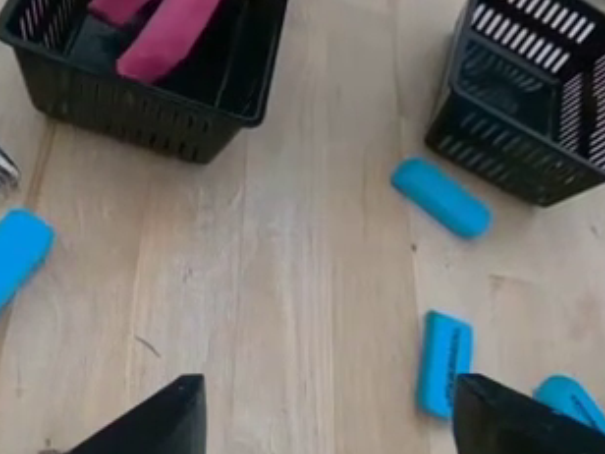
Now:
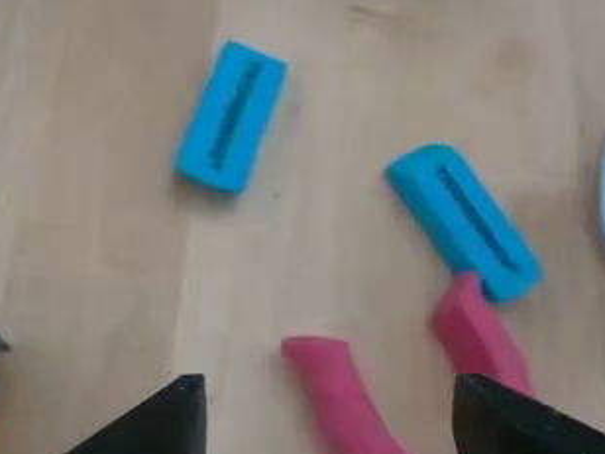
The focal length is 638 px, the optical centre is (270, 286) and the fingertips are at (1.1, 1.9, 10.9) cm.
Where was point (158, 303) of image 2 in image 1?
out of view
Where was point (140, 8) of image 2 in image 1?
[370, 286]
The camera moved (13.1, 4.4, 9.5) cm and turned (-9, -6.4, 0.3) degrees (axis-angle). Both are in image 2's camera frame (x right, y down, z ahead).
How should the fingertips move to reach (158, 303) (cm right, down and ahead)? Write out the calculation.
In image 1: out of view, so can't triangulate
Depth by eye ≈ 18.5 cm
Right of the camera = (x − centre x) × depth ÷ focal length = (158 − 270) × 18.5 ÷ 638 = -3.2 cm
Down from the camera = (y − centre y) × depth ÷ focal length = (303 − 286) × 18.5 ÷ 638 = 0.5 cm
Offset = (right, down, depth) − fingertips = (-3.2, 0.5, 18.5) − (1.1, 1.9, 10.9) = (-4.3, -1.4, 7.6) cm
Between the fingers? no
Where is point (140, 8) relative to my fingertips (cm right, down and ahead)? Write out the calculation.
In image 1: (370, 286)
Lens distortion: small
With the camera's turn undone = (370, 286) rotated by (9, 6.4, -0.3) degrees = (446, 183)
Parallax in x = 446 − 140 = 306 px
Pixels from centre = 446 − 270 = 176 px
Depth = (focal length × move right − pixels from centre × move ahead) ÷ parallax = (638 × 13.1 − 176 × 9.5) ÷ 306 = (8357.8 − 1672) ÷ 306 = 6685.8 ÷ 306 = 21.8 cm
Right of the camera = (x − centre x) × depth ÷ focal length = (140 − 270) × 21.8 ÷ 638 = -4.4 cm
Down from the camera = (y − centre y) × depth ÷ focal length = (8 − 286) × 21.8 ÷ 638 = -9.5 cm
Offset = (right, down, depth) − fingertips = (-4.4, -9.5, 21.8) − (1.1, 1.9, 10.9) = (-5.5, -11.4, 10.9) cm
Between the fingers? no
